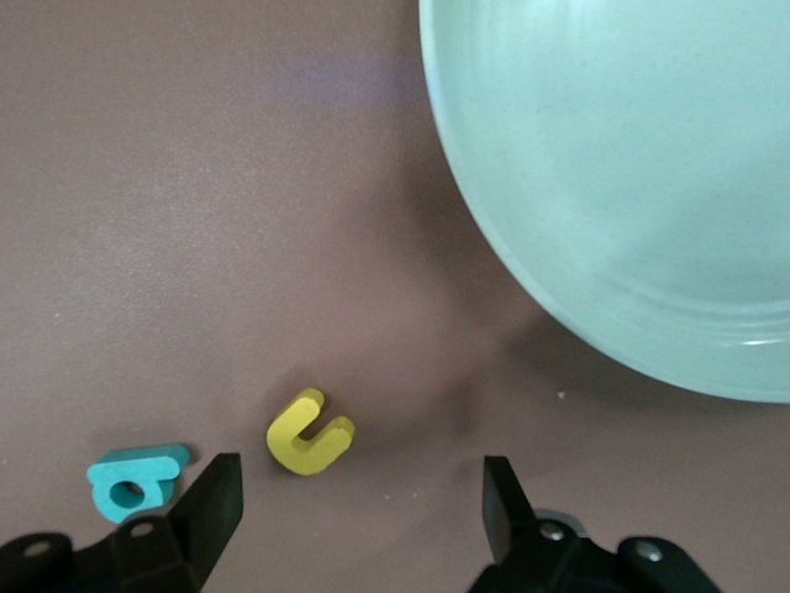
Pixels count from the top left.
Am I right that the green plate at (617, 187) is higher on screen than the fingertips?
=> Yes
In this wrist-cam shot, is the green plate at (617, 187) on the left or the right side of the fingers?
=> Right
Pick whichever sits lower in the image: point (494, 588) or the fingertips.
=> Point (494, 588)
